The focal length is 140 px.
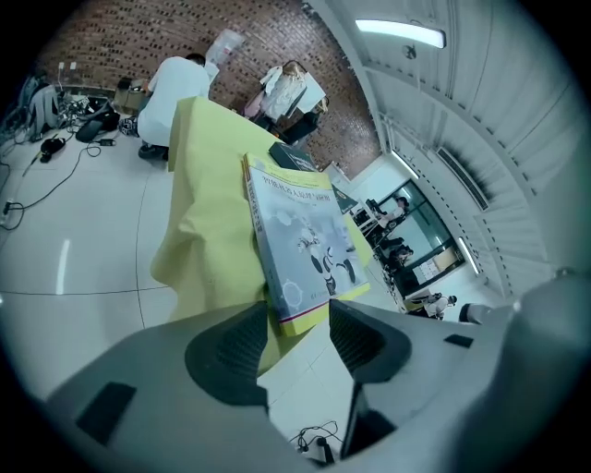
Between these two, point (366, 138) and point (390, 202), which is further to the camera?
point (390, 202)

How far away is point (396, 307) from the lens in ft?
9.901

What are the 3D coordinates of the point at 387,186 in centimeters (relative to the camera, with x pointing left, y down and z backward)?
(-319.0, -173.2, -434.9)

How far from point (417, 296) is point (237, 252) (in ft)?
19.872

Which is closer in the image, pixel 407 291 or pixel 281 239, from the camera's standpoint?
pixel 281 239

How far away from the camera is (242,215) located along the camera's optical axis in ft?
0.478

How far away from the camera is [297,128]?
171.4 cm

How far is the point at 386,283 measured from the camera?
3.432 meters

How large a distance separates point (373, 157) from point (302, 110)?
390.0 cm

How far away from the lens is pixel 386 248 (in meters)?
4.600

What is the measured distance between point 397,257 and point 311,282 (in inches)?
200.08

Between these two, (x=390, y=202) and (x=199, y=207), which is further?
(x=390, y=202)

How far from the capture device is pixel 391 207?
445.5cm

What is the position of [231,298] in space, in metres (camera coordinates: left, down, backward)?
(0.052, 0.051, -0.098)

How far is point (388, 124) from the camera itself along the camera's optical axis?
9.026 ft

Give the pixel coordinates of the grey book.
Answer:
(300, 241)

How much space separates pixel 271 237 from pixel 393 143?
5439mm

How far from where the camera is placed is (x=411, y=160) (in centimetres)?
355.9
